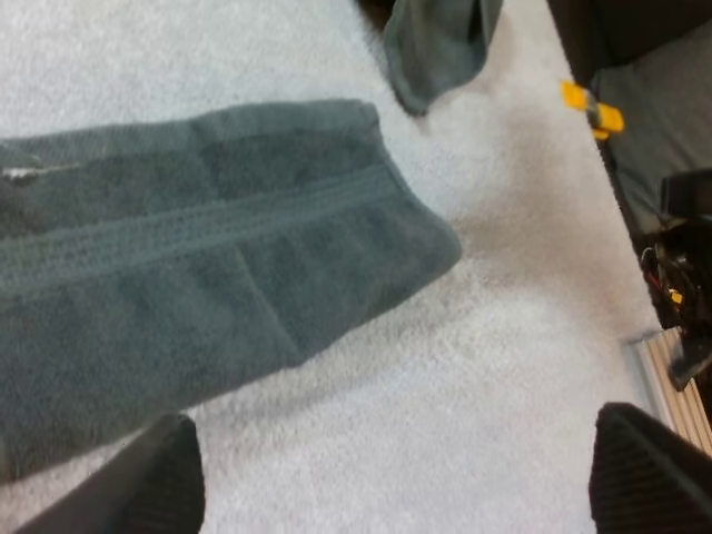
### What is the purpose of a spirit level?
A spirit level is used to check whether a surface is perfectly horizontal or vertical.

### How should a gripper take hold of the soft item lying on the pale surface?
It should pinch a raised fold or an edge gently and lift slowly so that the material does not slip or bunch up.

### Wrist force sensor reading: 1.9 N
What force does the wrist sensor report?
The wrist sensor reports a force of 1.9 N.

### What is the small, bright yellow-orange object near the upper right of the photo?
It appears to be a small yellow-orange fitting or clip, although its exact purpose is not clear.

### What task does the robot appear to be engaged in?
It appears to be handling or folding cloth on a light-coloured surface.

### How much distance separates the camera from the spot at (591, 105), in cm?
69.7

